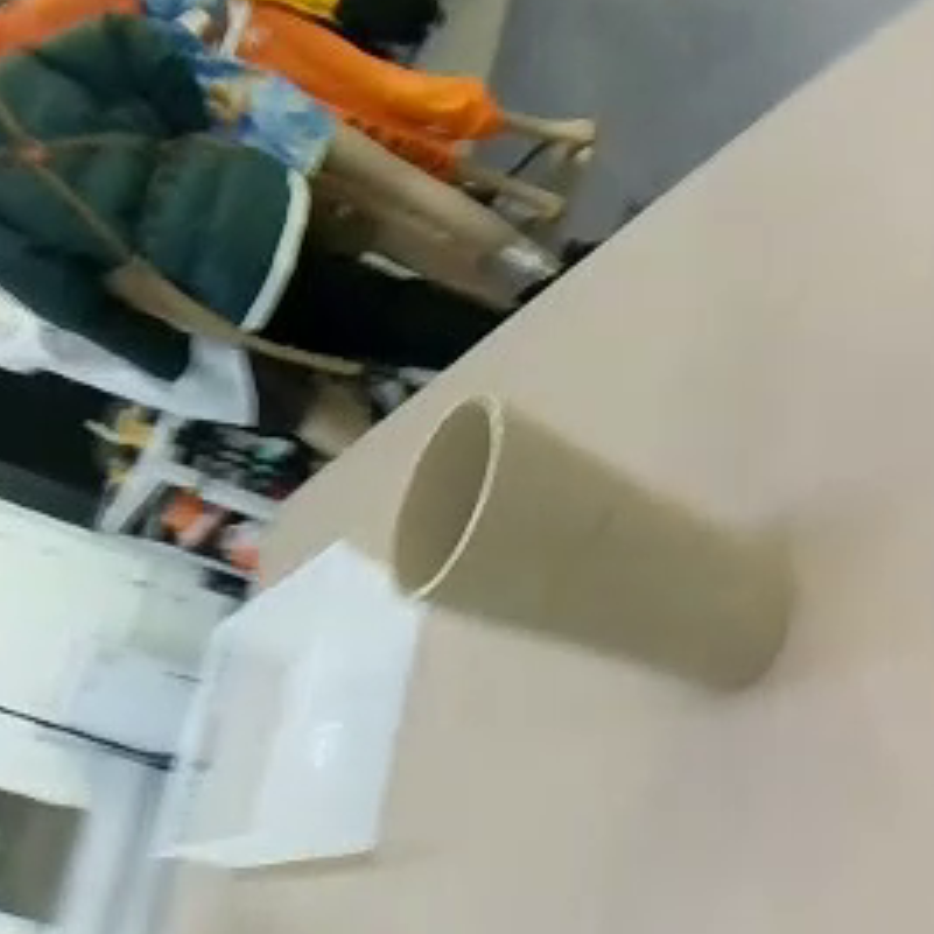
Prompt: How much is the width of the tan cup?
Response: 2.7 in

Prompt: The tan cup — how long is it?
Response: 6.7 in

